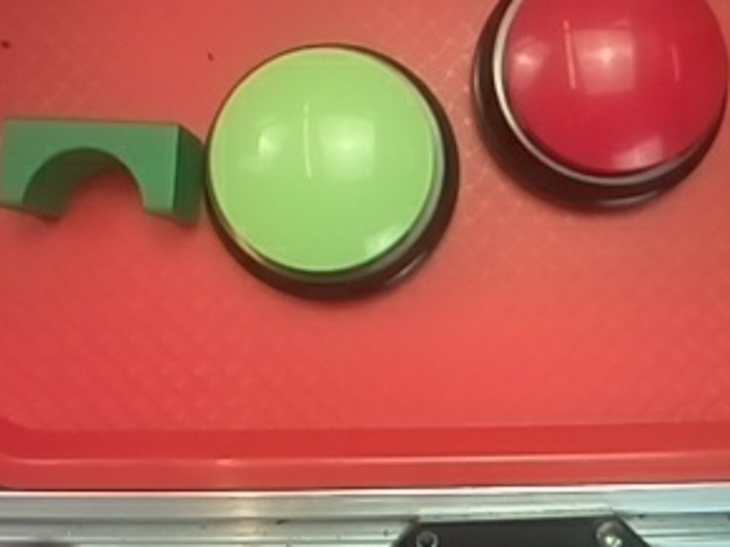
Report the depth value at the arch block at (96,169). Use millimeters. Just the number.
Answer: 296
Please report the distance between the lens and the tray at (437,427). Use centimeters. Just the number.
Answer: 28.8
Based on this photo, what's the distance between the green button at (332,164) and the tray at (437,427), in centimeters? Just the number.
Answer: 9.8
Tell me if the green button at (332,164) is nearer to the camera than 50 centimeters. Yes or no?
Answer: Yes
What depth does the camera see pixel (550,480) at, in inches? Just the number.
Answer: 10.7
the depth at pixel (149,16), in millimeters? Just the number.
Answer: 307
